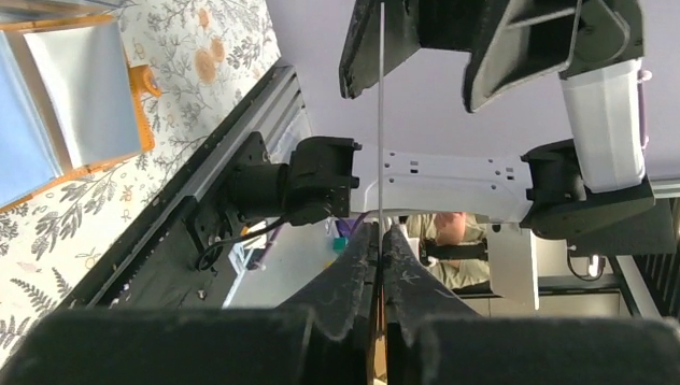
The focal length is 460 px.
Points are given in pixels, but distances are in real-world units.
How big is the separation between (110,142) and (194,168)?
166 mm

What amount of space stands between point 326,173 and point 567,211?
0.825 ft

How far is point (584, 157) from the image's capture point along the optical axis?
40.5cm

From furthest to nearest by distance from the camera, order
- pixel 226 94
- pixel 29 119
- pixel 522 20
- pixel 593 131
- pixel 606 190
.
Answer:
pixel 226 94 > pixel 606 190 > pixel 593 131 > pixel 29 119 > pixel 522 20

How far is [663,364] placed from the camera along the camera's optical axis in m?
0.030

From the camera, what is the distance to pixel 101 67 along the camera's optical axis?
323mm

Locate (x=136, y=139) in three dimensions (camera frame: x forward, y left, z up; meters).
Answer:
(0.328, 0.138, 0.037)

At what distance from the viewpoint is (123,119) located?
0.327m

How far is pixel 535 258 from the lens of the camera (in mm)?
1093

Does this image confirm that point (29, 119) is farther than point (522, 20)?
Yes

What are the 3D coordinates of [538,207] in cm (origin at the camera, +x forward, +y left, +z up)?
(46.8, -20.9, -1.5)

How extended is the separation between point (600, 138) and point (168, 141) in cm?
39.6

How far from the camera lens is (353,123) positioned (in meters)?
0.840

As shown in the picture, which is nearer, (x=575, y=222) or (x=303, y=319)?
(x=303, y=319)

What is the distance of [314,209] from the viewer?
1.603 feet

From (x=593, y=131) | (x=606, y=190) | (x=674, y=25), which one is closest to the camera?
(x=593, y=131)

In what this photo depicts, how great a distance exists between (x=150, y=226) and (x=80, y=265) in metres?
0.081

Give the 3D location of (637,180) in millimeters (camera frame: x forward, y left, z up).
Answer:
(417, -286, 12)

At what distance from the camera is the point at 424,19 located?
0.704ft

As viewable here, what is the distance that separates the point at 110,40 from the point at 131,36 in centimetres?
10.2

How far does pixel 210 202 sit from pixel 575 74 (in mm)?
367

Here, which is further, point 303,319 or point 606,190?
point 606,190

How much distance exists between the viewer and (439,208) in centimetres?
49.5
